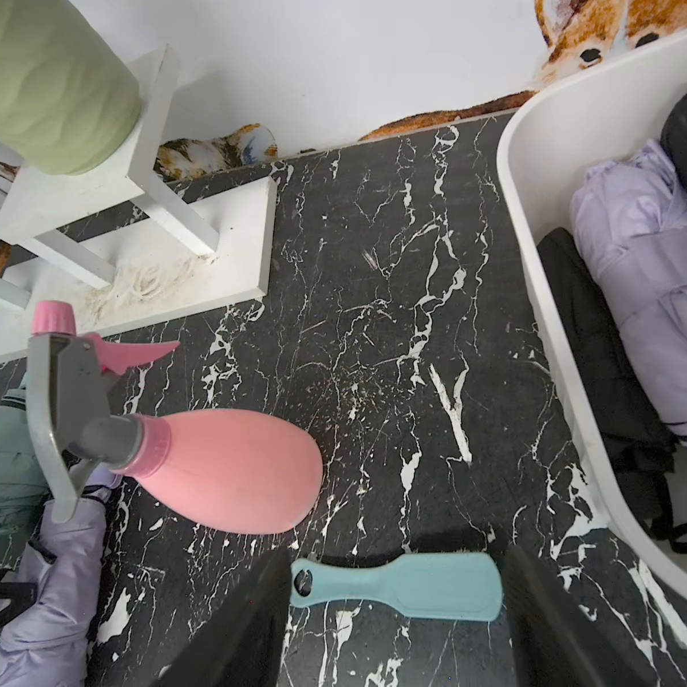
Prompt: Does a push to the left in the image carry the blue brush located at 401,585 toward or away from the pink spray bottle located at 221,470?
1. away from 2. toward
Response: 2. toward

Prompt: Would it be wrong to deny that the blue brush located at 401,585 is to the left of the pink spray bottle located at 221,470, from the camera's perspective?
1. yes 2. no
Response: 2. no

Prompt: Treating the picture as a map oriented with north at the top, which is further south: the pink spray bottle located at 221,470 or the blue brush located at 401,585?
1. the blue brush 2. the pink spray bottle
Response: 1. the blue brush

